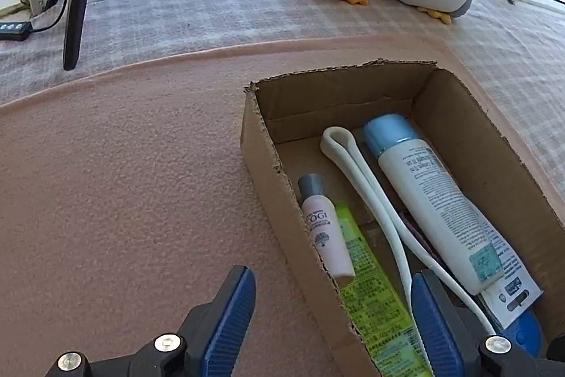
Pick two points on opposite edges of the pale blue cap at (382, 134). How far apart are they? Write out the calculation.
Physical span ≈ 3.7 cm
Opposite edges: (365, 142), (409, 122)
Span in the image = √((409 - 365)² + (142 - 122)²) = 48 px
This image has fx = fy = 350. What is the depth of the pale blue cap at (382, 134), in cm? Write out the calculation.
Distance = focal length × physical span / span in the image = 350 × 3.7 / 48 = 27.0 cm
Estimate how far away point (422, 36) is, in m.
0.414
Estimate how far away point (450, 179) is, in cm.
24.1
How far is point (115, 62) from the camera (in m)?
0.263
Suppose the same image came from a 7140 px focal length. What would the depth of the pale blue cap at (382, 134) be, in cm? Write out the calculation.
Distance = focal length × physical span / span in the image = 7140 × 3.7 / 48 = 550.4 cm
